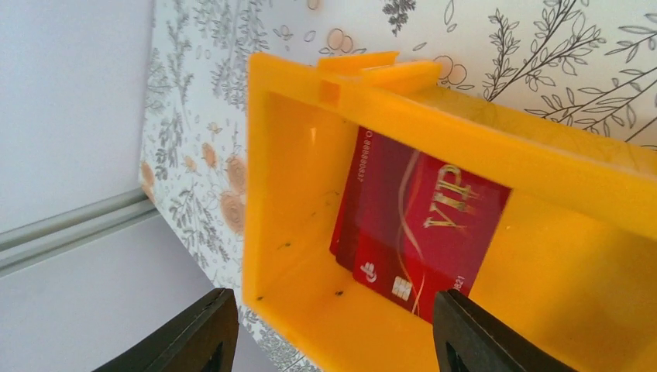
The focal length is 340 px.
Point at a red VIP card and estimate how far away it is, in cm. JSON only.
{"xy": [430, 205], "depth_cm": 13.7}
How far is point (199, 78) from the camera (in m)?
0.263
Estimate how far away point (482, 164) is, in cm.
7.6
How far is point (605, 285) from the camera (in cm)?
13.5
